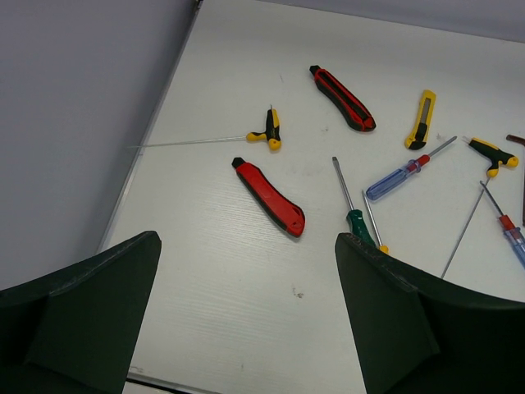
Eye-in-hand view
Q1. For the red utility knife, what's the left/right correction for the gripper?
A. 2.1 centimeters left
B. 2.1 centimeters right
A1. B

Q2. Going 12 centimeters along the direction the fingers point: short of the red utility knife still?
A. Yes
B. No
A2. A

